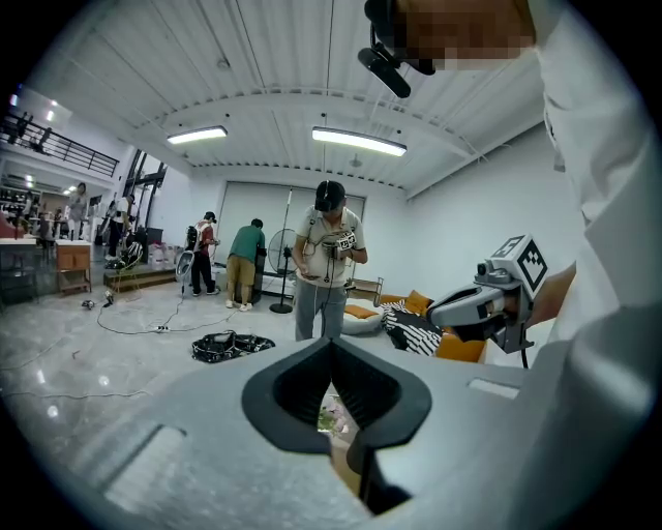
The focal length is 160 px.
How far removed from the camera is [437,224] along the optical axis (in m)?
2.471

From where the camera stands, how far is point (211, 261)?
3.460 m

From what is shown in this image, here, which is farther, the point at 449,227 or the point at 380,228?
the point at 380,228

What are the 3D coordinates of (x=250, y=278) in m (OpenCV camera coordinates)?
(-1.252, 0.285, 2.316)

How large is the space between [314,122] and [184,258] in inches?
120.63

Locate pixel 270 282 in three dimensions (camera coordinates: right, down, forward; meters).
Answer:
(-1.368, 0.487, 3.462)

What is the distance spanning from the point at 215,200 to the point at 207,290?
7.584ft

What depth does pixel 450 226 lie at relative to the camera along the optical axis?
84.00 inches

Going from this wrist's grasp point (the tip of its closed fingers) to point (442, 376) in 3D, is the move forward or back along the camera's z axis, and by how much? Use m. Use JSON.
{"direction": "back", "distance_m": 0.065}

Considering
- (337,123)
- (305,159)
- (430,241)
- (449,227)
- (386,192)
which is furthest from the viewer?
(386,192)

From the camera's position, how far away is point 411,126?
138.6cm

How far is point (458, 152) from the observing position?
1.488m

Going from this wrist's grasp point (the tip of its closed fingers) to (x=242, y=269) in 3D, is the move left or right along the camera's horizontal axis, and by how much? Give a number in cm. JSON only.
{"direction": "left", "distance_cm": 138.8}

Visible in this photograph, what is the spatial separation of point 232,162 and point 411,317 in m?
5.013

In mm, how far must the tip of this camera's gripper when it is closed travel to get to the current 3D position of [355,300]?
2916

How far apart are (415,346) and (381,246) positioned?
243.7 cm

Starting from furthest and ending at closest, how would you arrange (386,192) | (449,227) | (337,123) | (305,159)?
1. (386,192)
2. (305,159)
3. (449,227)
4. (337,123)

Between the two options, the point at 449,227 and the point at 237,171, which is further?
the point at 237,171

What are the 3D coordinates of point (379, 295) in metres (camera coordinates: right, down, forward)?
(1.121, 0.778, 3.374)

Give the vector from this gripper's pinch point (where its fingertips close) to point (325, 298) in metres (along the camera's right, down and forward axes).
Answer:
(-0.042, 0.252, 1.131)

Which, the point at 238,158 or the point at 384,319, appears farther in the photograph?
the point at 238,158

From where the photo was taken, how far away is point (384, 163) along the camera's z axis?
262.5 cm

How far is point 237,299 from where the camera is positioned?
252.2cm

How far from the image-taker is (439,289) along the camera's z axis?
7.329ft

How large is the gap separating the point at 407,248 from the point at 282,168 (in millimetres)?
3598

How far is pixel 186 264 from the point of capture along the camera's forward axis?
2.141 metres

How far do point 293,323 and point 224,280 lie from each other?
6.545ft
